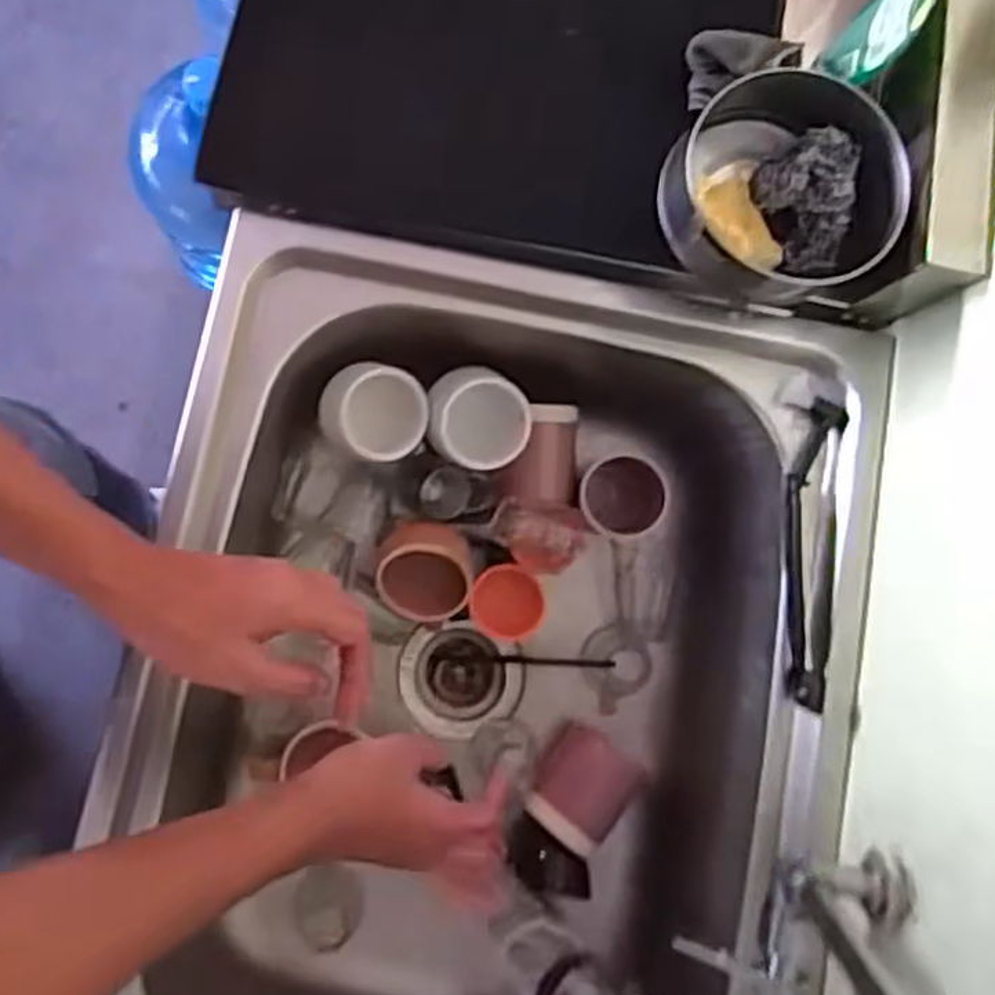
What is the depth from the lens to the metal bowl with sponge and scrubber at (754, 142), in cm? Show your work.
Edges: (656, 187), (912, 187)
Actual size parallel to the image plane ≈ 17.2 cm
Apparent size = 912 − 656 = 256 px
Focal length ≈ 880 px
Distance = focal length × actual size / apparent size = 880 × 17.2 / 256 = 59.1 cm
